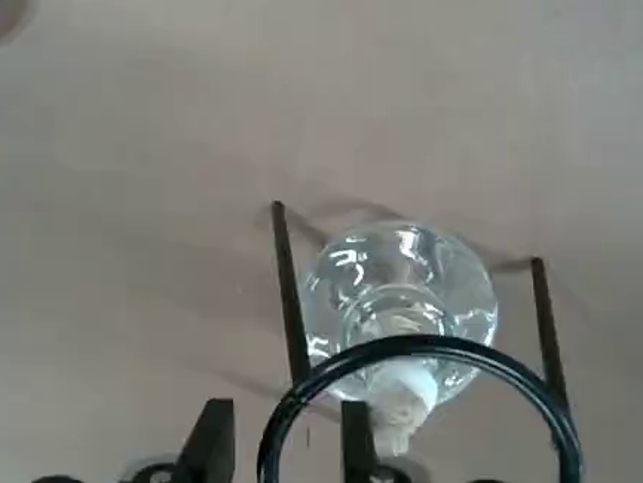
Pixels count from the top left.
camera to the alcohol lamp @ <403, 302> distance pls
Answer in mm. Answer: about 204 millimeters
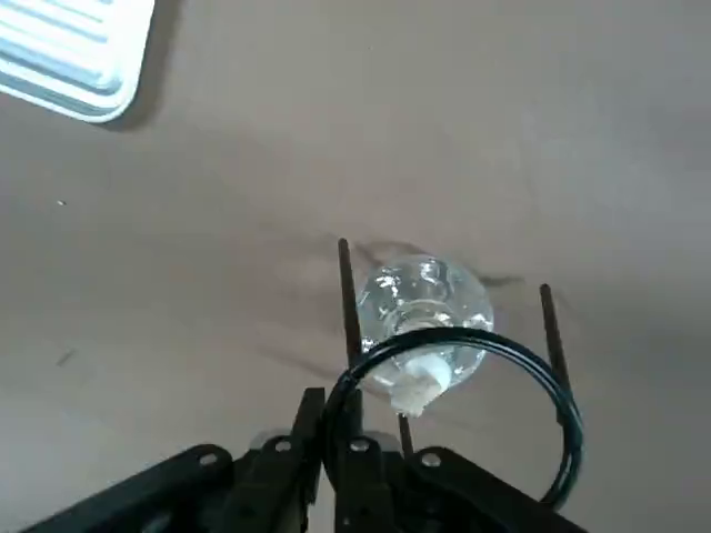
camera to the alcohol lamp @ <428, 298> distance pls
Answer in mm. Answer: about 223 millimeters
